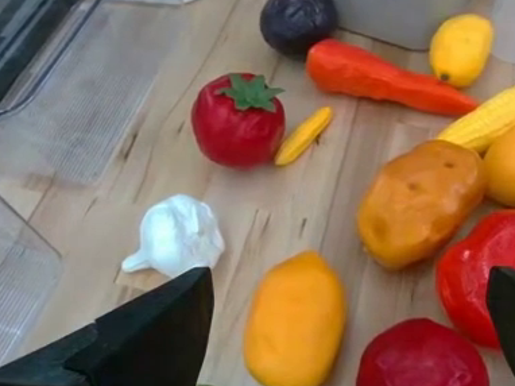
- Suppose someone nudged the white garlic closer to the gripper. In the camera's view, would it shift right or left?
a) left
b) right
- b
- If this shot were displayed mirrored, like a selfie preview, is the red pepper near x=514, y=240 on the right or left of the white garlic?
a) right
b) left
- b
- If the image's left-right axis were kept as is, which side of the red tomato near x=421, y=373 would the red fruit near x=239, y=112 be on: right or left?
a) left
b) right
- a
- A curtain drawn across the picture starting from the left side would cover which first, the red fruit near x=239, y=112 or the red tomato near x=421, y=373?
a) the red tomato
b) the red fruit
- b
